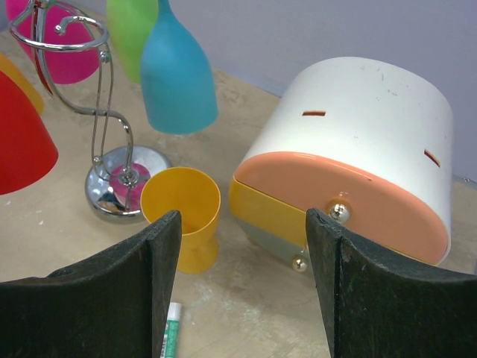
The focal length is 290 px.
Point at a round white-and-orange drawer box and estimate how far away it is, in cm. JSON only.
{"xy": [355, 142], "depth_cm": 25.2}
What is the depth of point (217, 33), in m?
0.622
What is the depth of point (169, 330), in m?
0.374
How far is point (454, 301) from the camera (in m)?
0.047
